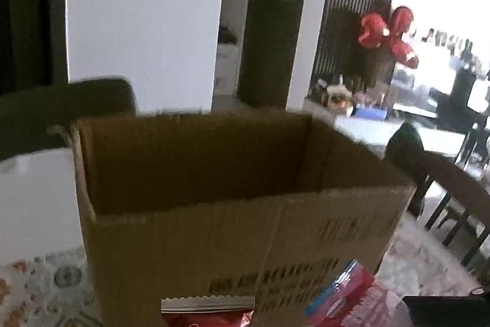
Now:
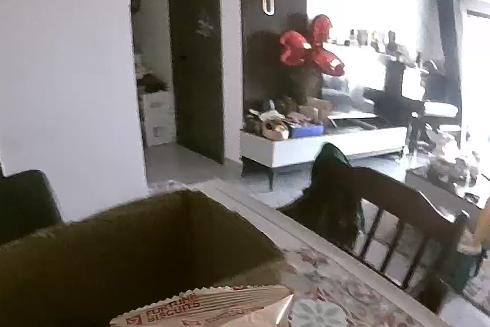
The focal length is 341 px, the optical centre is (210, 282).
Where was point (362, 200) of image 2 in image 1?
[433, 183]
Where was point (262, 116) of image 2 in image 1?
[329, 89]
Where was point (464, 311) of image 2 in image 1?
hidden
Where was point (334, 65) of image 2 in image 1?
[408, 57]
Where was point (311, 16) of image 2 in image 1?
[395, 6]
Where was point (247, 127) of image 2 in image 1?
[313, 96]
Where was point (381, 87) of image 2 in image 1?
[447, 91]
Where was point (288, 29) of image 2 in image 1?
[370, 12]
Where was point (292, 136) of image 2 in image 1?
[355, 114]
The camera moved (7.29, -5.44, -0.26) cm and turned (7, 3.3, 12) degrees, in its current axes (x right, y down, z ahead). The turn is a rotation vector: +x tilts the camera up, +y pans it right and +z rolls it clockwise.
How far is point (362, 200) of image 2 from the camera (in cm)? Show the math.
In image 1: (433, 183)
Lens distortion: too large to triangulate
Depth ≈ 64.5 cm
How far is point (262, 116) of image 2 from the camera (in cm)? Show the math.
In image 1: (329, 89)
Lens distortion: too large to triangulate
Depth ≈ 220.2 cm
